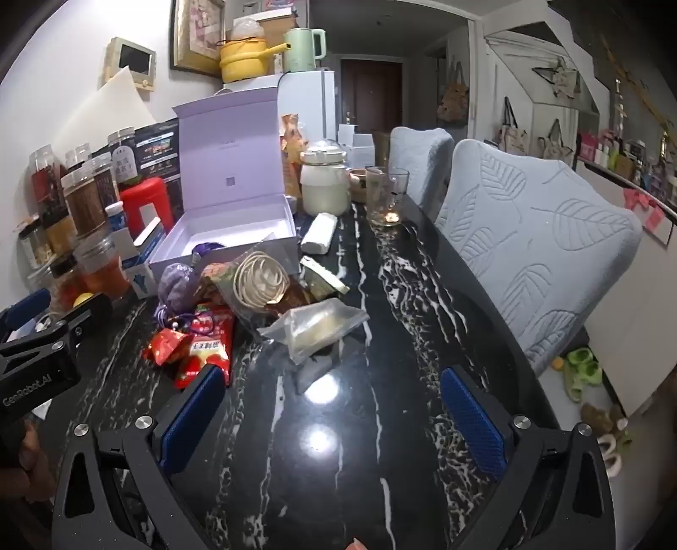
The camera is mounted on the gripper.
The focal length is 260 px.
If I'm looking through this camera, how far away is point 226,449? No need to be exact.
17 centimetres
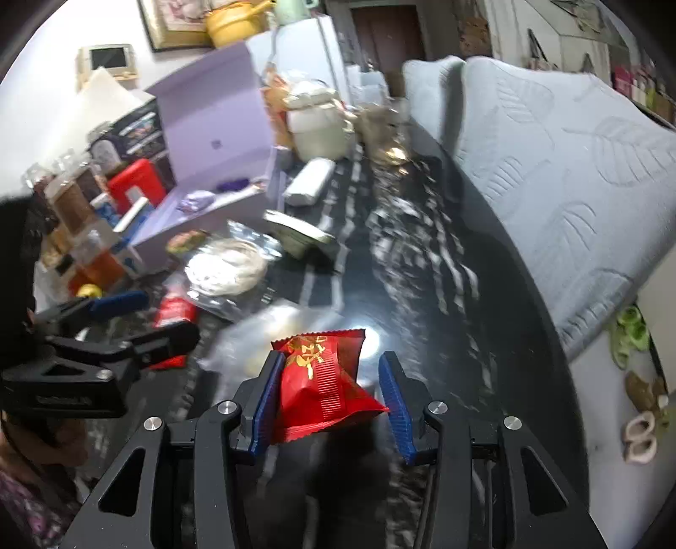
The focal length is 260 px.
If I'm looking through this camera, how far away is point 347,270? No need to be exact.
24 centimetres
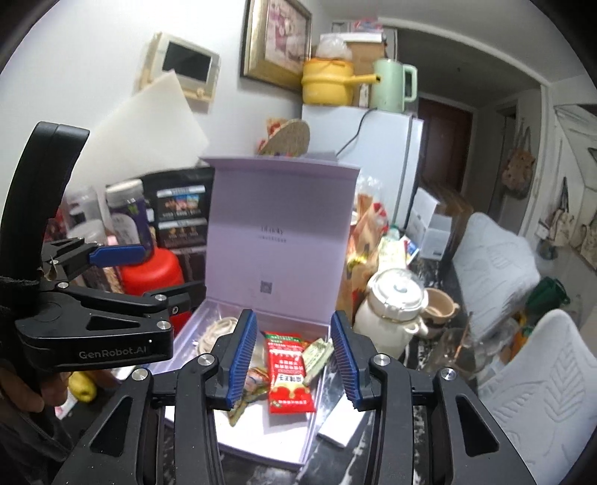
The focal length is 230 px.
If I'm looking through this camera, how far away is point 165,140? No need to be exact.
41 centimetres
